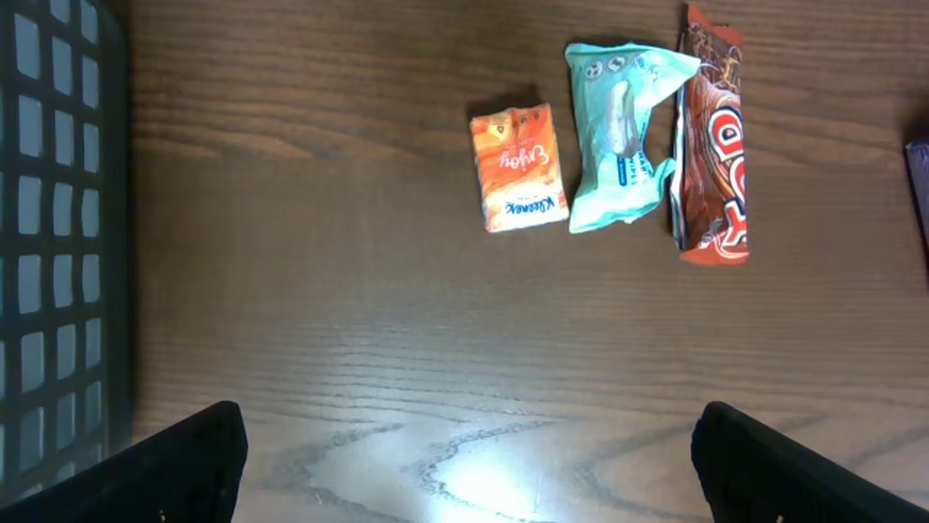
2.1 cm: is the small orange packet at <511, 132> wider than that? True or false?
True
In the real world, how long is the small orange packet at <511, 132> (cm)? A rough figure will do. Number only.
7
